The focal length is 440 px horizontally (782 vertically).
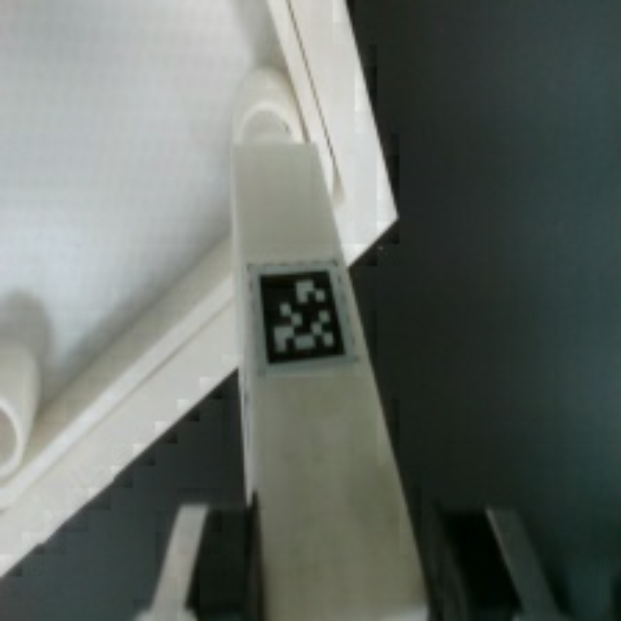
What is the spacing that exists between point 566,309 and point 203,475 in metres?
0.249

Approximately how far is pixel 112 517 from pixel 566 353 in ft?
1.030

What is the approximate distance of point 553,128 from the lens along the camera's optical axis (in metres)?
0.248

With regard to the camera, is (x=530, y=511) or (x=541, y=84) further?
(x=530, y=511)

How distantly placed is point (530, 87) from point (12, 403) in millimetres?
285

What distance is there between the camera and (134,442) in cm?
23.7

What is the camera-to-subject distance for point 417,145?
239mm

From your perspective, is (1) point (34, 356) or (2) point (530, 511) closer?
(1) point (34, 356)

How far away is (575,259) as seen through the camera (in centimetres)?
27.9

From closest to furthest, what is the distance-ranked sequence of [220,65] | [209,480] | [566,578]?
1. [220,65]
2. [209,480]
3. [566,578]

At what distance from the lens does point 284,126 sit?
196 millimetres

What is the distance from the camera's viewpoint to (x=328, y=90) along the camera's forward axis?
0.193 metres

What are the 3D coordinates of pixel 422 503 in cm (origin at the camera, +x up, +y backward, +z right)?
(-8.4, -33.3, 8.2)

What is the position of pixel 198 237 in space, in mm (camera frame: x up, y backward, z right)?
(21, -233, -62)

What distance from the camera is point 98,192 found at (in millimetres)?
218

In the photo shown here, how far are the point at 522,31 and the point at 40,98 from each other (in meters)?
0.236

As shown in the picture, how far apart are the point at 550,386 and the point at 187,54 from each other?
0.269m

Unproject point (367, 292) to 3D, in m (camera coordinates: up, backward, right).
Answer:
(0.004, -0.264, 0.032)

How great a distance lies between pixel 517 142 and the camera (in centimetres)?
24.7

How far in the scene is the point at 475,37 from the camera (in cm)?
22.5

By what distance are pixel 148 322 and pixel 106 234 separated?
0.107 ft

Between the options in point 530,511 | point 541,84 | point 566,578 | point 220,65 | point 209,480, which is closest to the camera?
point 220,65

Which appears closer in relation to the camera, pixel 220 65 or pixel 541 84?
pixel 220 65
